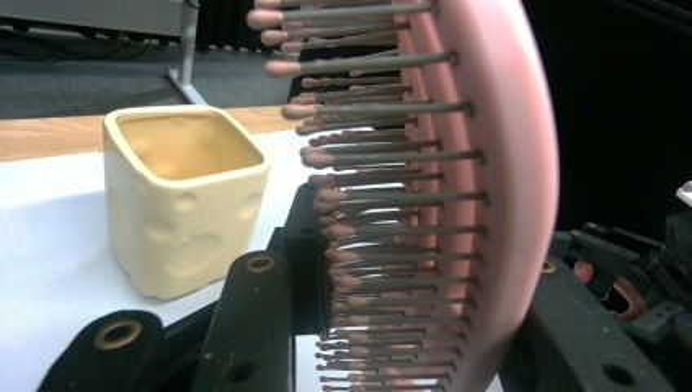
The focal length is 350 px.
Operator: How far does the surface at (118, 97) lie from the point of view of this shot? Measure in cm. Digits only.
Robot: 148.9
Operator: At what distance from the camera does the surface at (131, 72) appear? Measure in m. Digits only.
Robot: 1.673
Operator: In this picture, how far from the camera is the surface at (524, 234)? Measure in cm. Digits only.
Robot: 5.4
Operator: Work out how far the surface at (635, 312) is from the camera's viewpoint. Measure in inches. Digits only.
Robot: 9.8
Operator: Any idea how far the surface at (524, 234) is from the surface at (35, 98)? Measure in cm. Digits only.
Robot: 174.5
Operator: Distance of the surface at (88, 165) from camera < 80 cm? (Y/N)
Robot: Y
